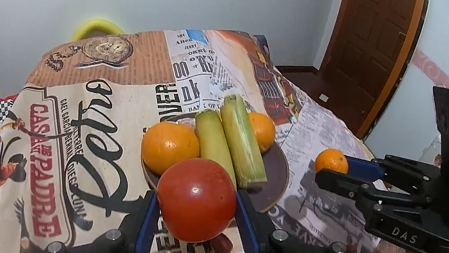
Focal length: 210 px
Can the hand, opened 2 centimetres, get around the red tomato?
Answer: no
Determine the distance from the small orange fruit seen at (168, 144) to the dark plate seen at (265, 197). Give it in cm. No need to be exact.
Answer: 13
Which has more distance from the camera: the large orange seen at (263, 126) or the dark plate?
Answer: large orange
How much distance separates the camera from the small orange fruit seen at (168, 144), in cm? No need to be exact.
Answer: 21
